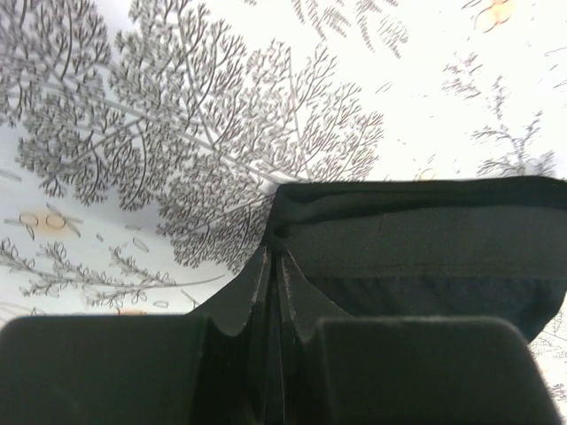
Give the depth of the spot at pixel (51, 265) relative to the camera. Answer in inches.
Roughly 6in.
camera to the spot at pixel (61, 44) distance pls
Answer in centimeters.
The spot at pixel (61, 44) sits about 10cm away.
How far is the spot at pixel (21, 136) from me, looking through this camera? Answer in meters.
I'd say 0.11m.
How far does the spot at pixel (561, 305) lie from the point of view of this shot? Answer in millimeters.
I'd say 230mm.
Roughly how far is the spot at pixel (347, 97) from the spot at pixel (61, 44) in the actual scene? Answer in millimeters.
It comes to 94mm.
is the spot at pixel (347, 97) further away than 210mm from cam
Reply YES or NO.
NO
